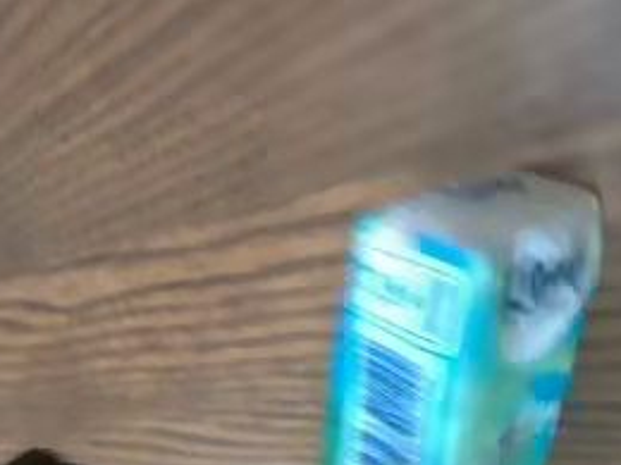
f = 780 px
Tell me the depth offset from the teal tissue packet at (452, 399) to the point at (299, 308). A rough figure will do. Say it as you would aloud.
eight centimetres
Next, the distance between the point at (151, 218) and the teal tissue packet at (452, 399). A rough figure will do. Say it as you would aloud.
twelve centimetres
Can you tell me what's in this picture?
A blurry close-up shows a teal and white package with a barcode lying on a brown wood-grain surface.
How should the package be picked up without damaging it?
Grip it gently by its sides.
How far off is the point at (280, 358) from whoever took this picture? A rough figure will do. Say it as you would aloud.
twenty centimetres
